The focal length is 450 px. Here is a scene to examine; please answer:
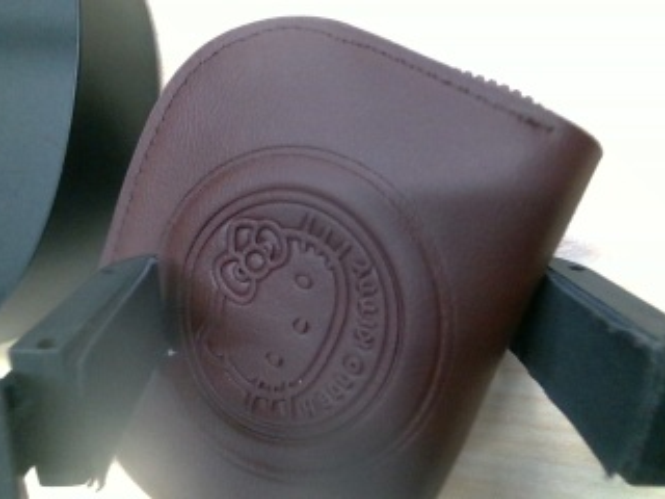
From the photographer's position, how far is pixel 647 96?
0.101m

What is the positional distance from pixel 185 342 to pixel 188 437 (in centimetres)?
2.6

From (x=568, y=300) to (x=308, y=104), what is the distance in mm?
56

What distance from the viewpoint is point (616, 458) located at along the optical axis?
0.069 metres

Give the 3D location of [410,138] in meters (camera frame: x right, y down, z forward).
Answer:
(0.014, -0.020, 0.082)

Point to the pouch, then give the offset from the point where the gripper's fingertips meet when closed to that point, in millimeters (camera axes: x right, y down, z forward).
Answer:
[314, 208], offset (-3, -14, -27)

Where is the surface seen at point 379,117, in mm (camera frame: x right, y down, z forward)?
(8, -24, 83)

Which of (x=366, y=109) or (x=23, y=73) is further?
(x=23, y=73)

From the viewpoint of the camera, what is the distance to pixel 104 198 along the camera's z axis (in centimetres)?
11.0

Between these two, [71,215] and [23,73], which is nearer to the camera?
[71,215]

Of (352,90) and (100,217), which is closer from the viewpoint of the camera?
(352,90)

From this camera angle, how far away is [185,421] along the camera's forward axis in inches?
3.70

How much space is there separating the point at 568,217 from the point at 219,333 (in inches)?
2.76

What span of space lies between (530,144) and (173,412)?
0.279 feet

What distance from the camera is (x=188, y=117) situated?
91 mm

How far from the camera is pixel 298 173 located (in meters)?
0.086

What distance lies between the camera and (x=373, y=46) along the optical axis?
0.274 ft

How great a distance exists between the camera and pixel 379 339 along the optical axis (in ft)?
0.279
